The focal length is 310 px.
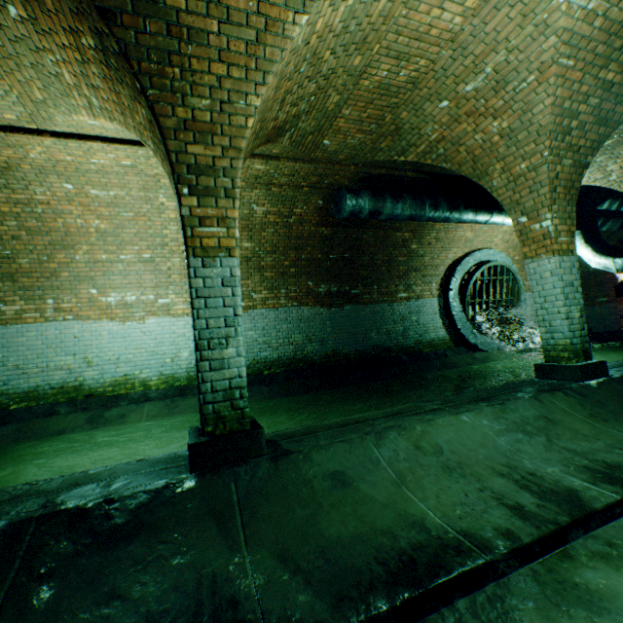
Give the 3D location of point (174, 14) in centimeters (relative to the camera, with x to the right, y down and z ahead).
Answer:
(-107, -233, 244)

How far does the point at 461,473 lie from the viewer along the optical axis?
8.57ft

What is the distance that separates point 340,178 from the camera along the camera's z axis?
21.5 feet

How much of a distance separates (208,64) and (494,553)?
4.07 meters

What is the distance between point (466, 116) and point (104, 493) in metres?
6.17

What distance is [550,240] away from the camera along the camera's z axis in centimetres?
457

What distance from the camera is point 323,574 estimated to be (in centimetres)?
173

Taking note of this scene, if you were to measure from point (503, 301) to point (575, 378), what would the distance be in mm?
7544

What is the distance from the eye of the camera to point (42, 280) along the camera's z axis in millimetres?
6398

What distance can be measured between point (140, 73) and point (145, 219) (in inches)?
181

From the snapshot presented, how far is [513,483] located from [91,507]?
10.2ft

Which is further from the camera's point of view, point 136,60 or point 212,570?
point 136,60

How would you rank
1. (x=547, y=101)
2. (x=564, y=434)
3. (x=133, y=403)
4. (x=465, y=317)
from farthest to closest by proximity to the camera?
(x=465, y=317) → (x=133, y=403) → (x=547, y=101) → (x=564, y=434)

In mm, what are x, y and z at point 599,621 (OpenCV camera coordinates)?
(1346, 1451, 1458)

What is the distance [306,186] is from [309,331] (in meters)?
3.64

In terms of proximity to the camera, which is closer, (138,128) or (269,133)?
(138,128)

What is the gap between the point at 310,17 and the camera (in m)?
2.72

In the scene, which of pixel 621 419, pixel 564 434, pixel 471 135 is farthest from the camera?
pixel 471 135

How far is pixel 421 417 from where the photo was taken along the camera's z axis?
341cm

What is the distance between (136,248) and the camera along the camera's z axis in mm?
6848

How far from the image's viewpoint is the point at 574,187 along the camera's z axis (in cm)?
467

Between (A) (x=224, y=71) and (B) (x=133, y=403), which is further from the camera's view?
(B) (x=133, y=403)

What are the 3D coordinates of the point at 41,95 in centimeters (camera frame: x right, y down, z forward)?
(-334, -267, 385)
